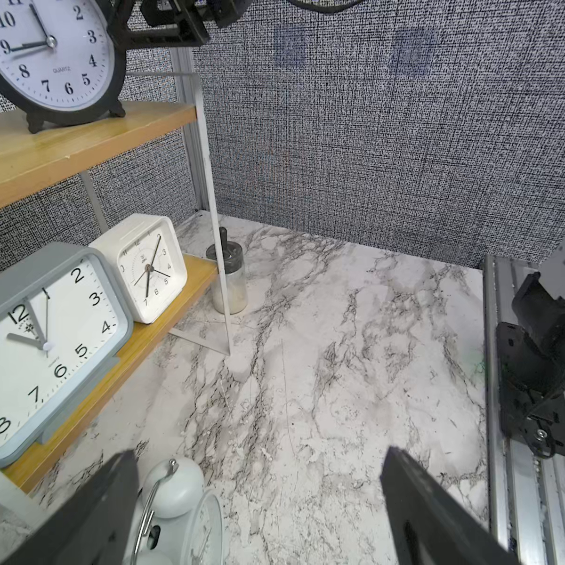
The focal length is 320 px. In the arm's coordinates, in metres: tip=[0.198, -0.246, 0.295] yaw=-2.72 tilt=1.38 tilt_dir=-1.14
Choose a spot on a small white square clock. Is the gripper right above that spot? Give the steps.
Small white square clock: pixel (138, 248)
Spot straight below the gripper: below the picture
Error right in the picture ≈ -0.115 m
Error up in the picture ≈ 0.223 m
Picture right, in the arm's axes = (cos(yaw), sin(yaw)) = (cos(-2.72), sin(-2.72)) = (-0.912, -0.409)
Picture up, in the arm's axes = (-sin(yaw), cos(yaw)) = (0.409, -0.912)
Move = error right × picture right + error up × picture up = -0.115 × (-0.912, -0.409) + 0.223 × (0.409, -0.912) = (0.196, -0.156) m
Target = tip + move = (0.198, -0.246) + (0.196, -0.156) = (0.394, -0.402) m
Distance to move = √(0.196² + (-0.156)²) = 0.251 m
Lined up (within 0.02 m)? 0.251 ≥ 0.02, so no
